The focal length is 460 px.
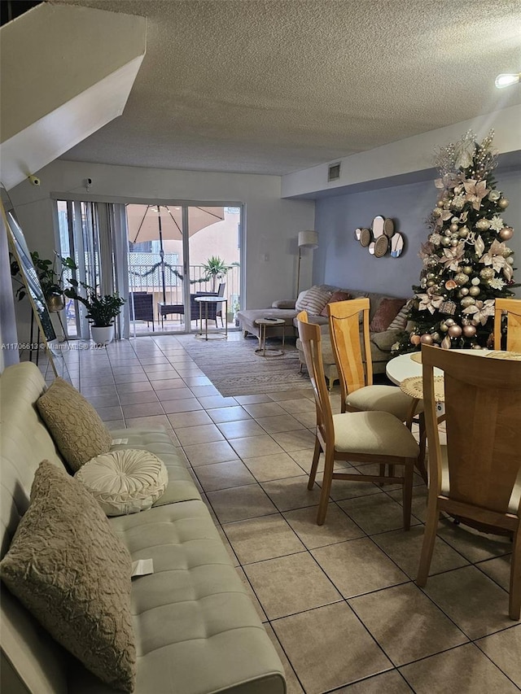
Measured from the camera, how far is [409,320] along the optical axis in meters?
4.30

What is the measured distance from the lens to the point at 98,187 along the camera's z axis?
662 cm

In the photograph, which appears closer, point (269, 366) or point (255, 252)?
point (269, 366)

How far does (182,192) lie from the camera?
7.14 m

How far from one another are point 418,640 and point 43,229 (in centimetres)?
648

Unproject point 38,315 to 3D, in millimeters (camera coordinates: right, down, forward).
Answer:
(-1753, -251, 3668)

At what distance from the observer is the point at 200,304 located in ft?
25.0

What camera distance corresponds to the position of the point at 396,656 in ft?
5.56

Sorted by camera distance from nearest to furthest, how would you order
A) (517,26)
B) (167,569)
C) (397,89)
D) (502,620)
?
(167,569)
(502,620)
(517,26)
(397,89)

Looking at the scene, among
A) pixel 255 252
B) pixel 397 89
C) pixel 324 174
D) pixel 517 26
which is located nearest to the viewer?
pixel 517 26

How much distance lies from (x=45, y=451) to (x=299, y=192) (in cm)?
599

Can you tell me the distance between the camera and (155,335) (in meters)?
7.55

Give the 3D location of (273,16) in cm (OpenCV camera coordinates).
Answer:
(6, -154, 216)

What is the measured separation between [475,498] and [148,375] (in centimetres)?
401

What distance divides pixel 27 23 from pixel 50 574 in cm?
217

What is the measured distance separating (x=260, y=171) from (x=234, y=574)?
254 inches

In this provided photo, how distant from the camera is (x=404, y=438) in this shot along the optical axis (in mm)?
2391

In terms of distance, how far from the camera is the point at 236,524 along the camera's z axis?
8.18 feet

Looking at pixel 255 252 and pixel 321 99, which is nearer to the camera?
pixel 321 99

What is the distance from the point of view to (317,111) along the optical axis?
12.2 ft

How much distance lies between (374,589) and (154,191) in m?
6.35

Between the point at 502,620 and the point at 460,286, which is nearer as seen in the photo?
the point at 502,620

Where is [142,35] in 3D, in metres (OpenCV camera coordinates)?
(-0.58, -1.53, 2.28)
